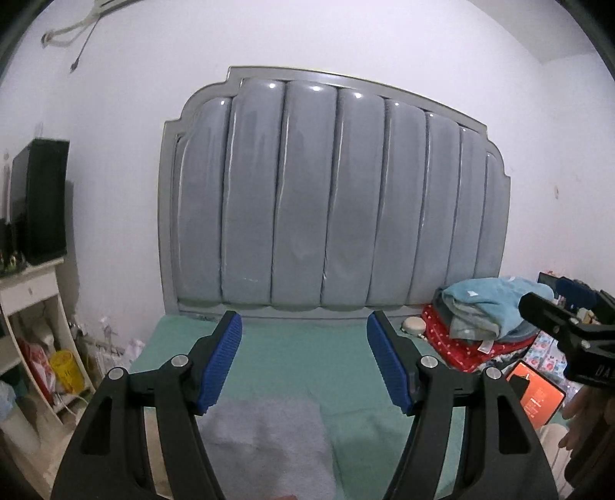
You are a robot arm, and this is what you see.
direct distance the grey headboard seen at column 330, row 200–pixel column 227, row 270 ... 39.0 centimetres
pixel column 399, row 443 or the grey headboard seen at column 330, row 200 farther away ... The grey headboard seen at column 330, row 200
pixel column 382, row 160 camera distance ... 69.0 centimetres
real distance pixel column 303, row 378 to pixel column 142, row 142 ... 90.8 centimetres
